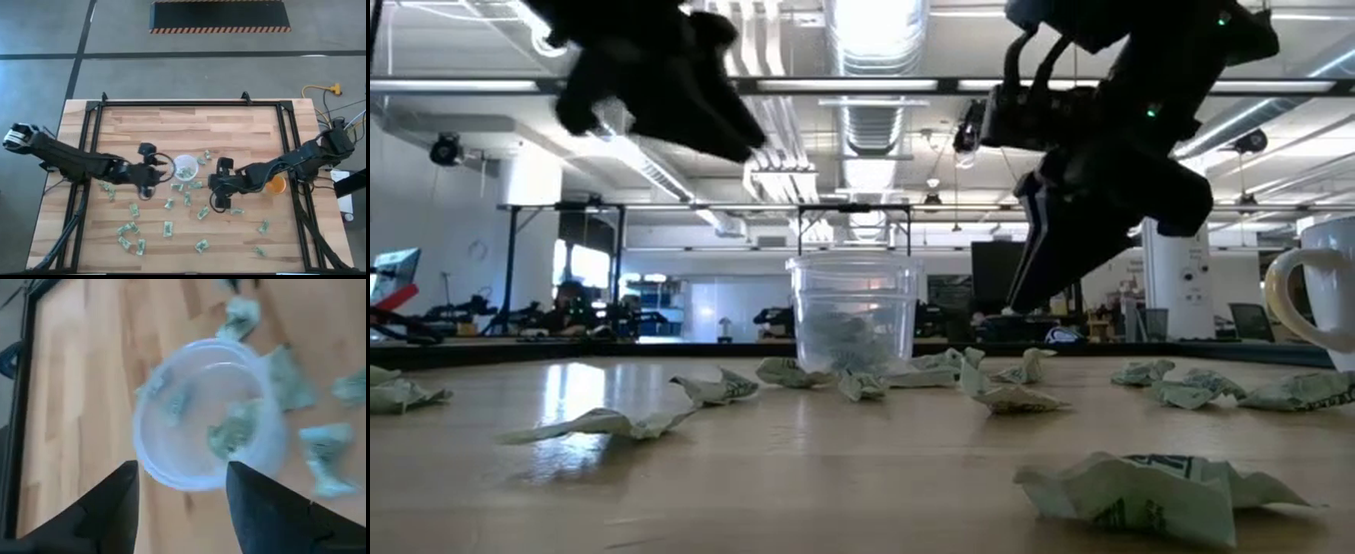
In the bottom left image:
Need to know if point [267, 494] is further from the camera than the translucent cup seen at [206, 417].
no
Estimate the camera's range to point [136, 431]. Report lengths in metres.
0.237 m
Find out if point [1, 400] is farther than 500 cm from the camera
no
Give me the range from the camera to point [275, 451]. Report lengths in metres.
0.239 m
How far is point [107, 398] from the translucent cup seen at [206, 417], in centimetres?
15.2 cm
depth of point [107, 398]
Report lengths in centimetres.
40.0 cm
